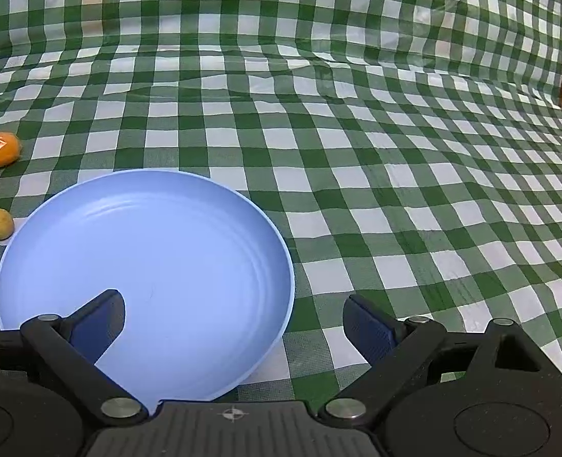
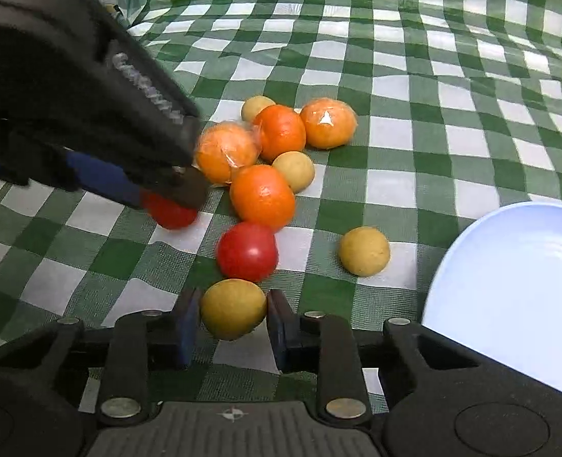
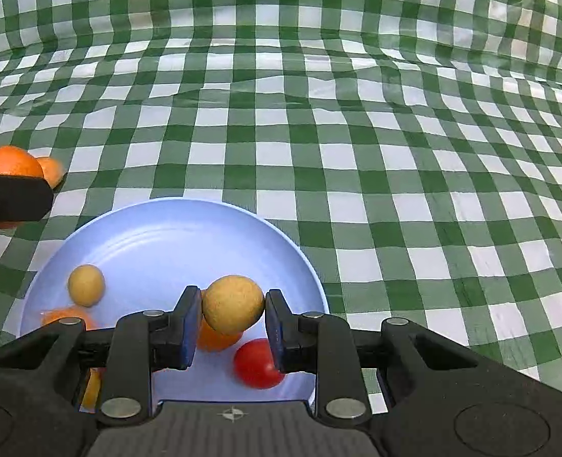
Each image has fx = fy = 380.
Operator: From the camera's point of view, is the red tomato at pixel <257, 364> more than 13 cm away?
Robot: Yes
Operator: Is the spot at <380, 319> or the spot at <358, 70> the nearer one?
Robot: The spot at <380, 319>
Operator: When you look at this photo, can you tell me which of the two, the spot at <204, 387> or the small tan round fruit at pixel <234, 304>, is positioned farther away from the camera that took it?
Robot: The spot at <204, 387>
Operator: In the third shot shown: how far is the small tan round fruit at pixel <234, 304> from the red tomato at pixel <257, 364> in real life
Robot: 8.7 cm
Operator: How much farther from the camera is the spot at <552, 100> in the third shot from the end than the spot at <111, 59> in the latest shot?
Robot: 27.2 cm
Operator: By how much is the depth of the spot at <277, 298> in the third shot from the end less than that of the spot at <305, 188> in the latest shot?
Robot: 8.6 cm
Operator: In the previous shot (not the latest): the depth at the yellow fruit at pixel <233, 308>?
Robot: 12.9 cm
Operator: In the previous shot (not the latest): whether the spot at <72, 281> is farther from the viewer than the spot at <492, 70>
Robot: No
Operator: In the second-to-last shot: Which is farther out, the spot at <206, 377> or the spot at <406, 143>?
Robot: The spot at <406, 143>
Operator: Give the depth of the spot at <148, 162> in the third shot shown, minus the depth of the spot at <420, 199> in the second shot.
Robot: 9.9 cm
